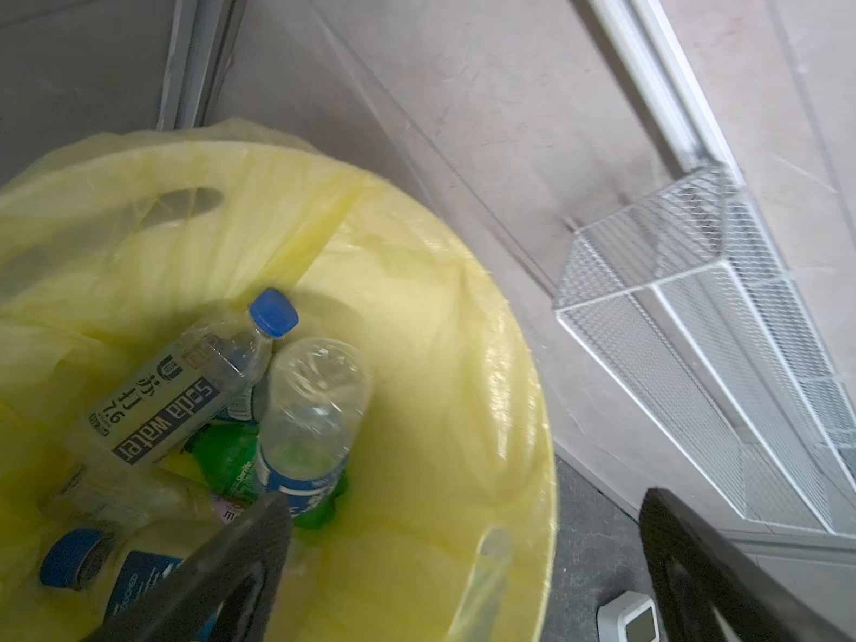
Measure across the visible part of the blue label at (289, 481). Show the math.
Real span ≈ 5.5 cm
Edge pixels: (257, 479), (334, 486)
Span in pixels = √((334 - 257)² + (486 - 479)²) = 77 px
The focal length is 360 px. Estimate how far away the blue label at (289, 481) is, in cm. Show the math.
Depth = focal length · real span / span in pixels = 360 · 5.5 / 77 = 25.7 cm
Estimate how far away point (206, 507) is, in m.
0.291
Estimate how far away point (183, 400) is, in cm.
25.3
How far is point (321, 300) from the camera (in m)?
0.284
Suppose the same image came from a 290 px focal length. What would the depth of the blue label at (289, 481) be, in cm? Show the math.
Depth = focal length · real span / span in pixels = 290 · 5.5 / 77 = 20.7 cm
